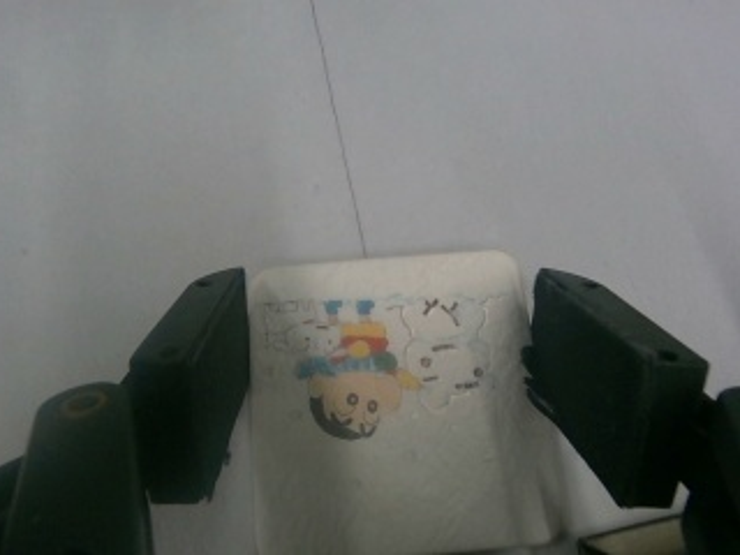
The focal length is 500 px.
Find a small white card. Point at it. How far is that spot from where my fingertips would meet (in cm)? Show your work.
Where the fingertips would meet: at (385, 305), depth ≈ 11.2 cm
Small white card: at (403, 440), depth ≈ 8.3 cm
Forward = object depth − fingertip depth = 8.3 − 11.2 = -2.9 cm
Right of the fingertips ≈ 0.1 cm
Down from the fingertips ≈ 2.1 cm
Straight-line distance = √(forward² + right² + down²) = √((-2.9)² + 0.1² + 2.1²) = 3.6 cm
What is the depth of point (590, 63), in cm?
13.5
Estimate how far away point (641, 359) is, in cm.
6.4
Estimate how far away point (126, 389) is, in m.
0.066
